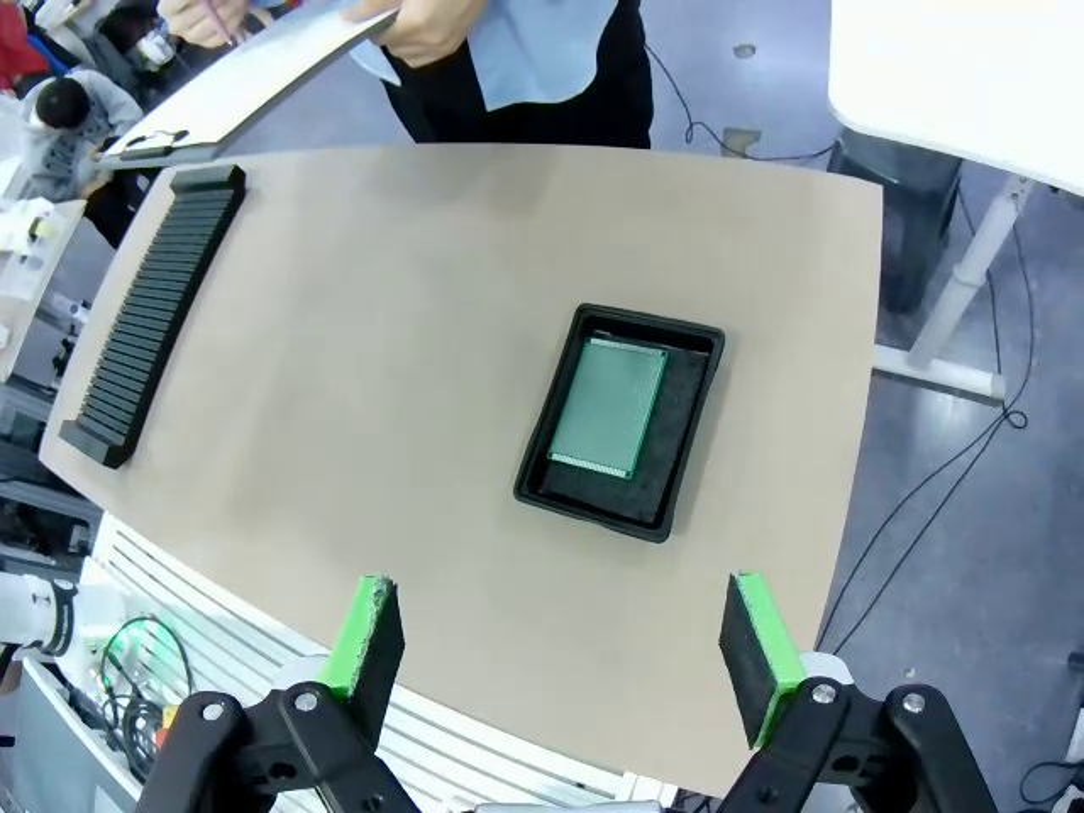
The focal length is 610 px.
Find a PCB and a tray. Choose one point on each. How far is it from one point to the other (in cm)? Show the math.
PCB: at (607, 409), depth ≈ 53.1 cm
Tray: at (680, 459), depth ≈ 48.9 cm
Offset across the image ≈ 7.0 cm
Depth offset = 53.1 - 48.9 = 4.2 cm
Total distance = sqrt(offset across the image^2 + depth offset^2) = sqrt(7.0^2 + 4.2^2) = 8.2 cm
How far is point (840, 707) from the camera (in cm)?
8.4
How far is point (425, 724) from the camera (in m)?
0.647
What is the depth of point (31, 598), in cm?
66.8
